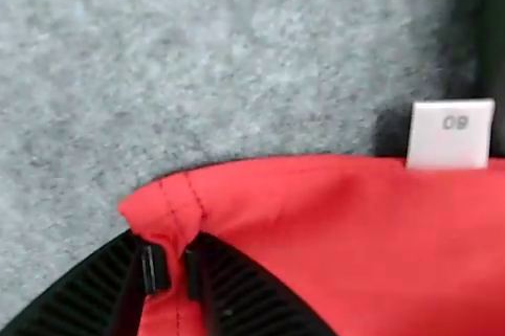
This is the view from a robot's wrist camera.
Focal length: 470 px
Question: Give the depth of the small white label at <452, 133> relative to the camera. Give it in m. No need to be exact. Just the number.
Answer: 0.10

